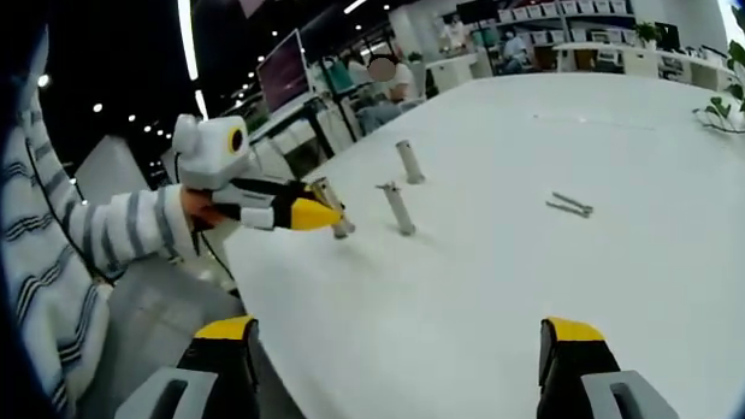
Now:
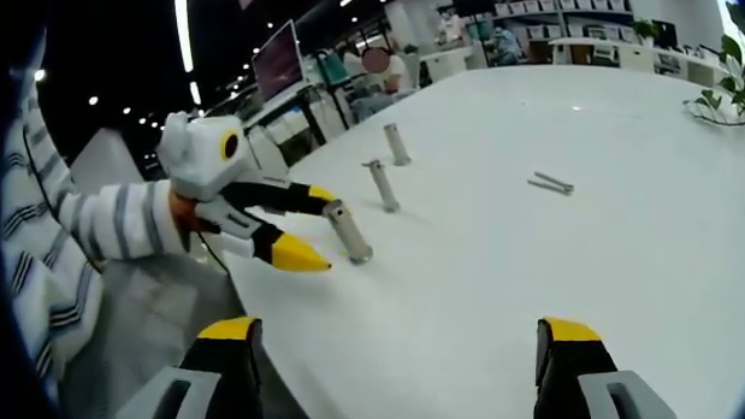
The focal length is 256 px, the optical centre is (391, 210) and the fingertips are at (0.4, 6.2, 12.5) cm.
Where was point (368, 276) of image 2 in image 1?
[378, 291]
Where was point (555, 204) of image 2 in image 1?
[571, 224]
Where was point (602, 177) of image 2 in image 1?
[617, 196]
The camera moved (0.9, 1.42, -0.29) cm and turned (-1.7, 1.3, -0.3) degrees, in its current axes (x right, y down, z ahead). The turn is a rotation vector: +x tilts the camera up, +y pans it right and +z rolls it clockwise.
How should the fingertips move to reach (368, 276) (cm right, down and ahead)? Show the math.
In image 1: (378, 291)
Lens distortion: too large to triangulate
Depth by eye ~ 22.4 cm
Right of the camera = (x - centre x) * depth / focal length = (368 - 391) * 22.4 / 256 = -2.0 cm
Down from the camera = (y - centre y) * depth / focal length = (276 - 210) * 22.4 / 256 = 5.8 cm
From the fingertips = (right, down, depth) - fingertips = (-2.0, 5.8, 22.4) - (0.4, 6.2, 12.5) = (-2.4, -0.4, 9.9) cm
Between the fingers? no
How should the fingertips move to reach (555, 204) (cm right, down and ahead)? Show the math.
In image 1: (571, 224)
Lens distortion: too large to triangulate
Depth by eye ~ 20.8 cm
Right of the camera ~ 15.6 cm
Down from the camera ~ -0.6 cm
From the fingertips = (right, down, depth) - fingertips = (15.6, -0.6, 20.8) - (0.4, 6.2, 12.5) = (15.2, -6.8, 8.3) cm
Between the fingers? no
